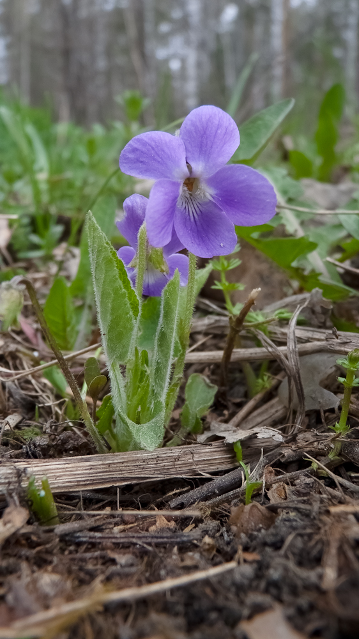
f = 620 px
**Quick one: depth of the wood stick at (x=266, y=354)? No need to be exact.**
Looks like 11 cm.

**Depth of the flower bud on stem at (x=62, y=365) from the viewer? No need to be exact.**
The flower bud on stem at (x=62, y=365) sits about 9 cm away.

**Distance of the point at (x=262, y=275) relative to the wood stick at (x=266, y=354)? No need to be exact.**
Around 3 cm, point to point.

